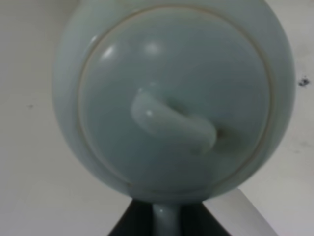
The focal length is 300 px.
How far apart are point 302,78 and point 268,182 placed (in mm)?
206

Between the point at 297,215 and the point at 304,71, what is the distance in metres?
0.268

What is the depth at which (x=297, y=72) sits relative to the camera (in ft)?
0.696

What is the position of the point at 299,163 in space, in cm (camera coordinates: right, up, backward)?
(14.5, -4.5, -31.1)

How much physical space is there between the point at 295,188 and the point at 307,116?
0.480 feet

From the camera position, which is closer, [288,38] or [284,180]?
[288,38]

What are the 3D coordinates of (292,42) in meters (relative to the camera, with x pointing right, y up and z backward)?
(0.086, 0.050, -0.194)

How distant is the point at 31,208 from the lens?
0.365 m

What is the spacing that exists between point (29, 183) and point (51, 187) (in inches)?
1.10

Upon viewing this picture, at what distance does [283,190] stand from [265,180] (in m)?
0.023

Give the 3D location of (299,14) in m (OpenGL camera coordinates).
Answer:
(0.081, 0.061, -0.174)

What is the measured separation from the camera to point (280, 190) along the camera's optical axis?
381 mm

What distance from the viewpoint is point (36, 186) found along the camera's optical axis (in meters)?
0.364

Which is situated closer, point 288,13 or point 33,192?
point 288,13

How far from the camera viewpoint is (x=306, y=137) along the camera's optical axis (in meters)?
0.269

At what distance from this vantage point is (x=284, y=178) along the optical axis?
35.4 centimetres

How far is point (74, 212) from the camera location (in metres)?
0.398

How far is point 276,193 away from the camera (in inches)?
15.49

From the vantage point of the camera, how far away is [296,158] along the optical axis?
0.307 meters
